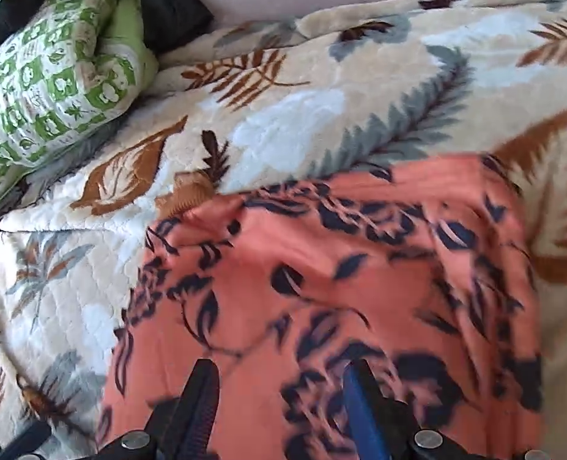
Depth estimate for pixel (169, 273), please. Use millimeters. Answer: 223 mm
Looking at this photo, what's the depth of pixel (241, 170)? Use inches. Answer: 12.4 in
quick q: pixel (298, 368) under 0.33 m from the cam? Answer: yes
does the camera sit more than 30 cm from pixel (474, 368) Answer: no
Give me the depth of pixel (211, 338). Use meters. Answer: 0.184 m
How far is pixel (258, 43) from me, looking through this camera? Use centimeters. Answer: 41.1 cm
